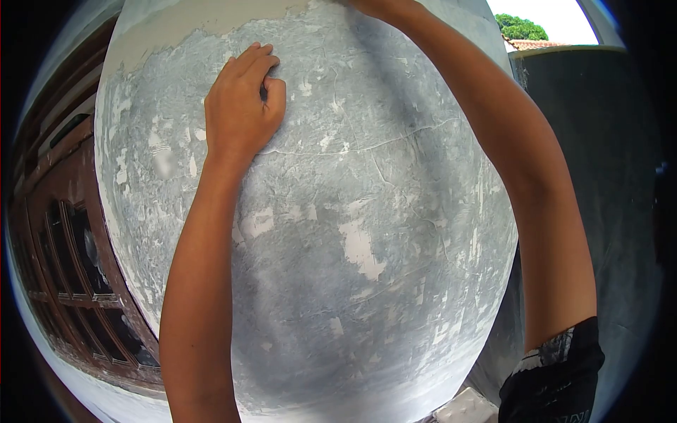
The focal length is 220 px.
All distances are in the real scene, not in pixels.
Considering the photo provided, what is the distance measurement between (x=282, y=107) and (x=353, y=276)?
255 millimetres

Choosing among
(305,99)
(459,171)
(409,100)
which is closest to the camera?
(305,99)

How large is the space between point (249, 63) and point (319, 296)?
327 millimetres

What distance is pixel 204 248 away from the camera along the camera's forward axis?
0.523ft

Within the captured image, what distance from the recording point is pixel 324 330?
13.24 inches

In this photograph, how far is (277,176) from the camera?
25.9cm

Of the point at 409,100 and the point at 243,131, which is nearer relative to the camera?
the point at 243,131

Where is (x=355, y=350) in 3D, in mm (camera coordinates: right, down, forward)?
(34, 265, 371)

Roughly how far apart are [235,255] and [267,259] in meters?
0.044

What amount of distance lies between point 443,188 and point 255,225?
0.988 feet

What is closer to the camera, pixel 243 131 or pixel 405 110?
pixel 243 131

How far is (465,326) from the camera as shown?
1.570ft

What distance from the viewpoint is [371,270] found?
1.089 ft

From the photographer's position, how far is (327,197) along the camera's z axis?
0.285 meters

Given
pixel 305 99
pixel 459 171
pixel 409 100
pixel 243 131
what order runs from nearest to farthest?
1. pixel 243 131
2. pixel 305 99
3. pixel 409 100
4. pixel 459 171

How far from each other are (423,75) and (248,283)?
0.421 metres

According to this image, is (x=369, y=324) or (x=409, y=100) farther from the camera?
(x=369, y=324)

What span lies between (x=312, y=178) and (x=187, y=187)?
165mm

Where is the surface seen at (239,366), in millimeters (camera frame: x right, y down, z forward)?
(-188, 287, 310)

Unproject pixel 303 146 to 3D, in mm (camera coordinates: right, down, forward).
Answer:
(-43, -89, 259)

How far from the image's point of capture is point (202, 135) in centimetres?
21.6

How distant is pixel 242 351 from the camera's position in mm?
302

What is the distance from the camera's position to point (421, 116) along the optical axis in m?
0.293
